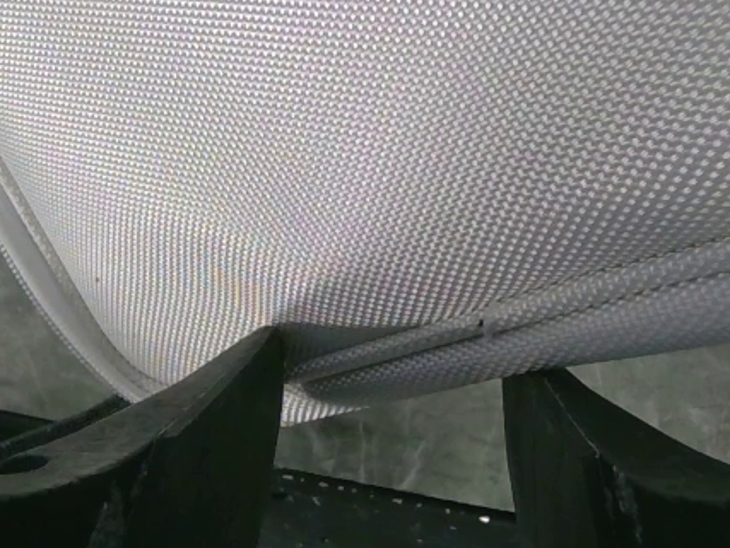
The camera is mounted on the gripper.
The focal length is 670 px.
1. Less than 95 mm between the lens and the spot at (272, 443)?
no
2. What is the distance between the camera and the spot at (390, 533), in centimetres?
29.1
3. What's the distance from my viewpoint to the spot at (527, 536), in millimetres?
108
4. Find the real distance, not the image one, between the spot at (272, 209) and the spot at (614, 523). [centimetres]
8.7
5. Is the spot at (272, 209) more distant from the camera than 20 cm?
no
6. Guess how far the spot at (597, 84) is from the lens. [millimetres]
91
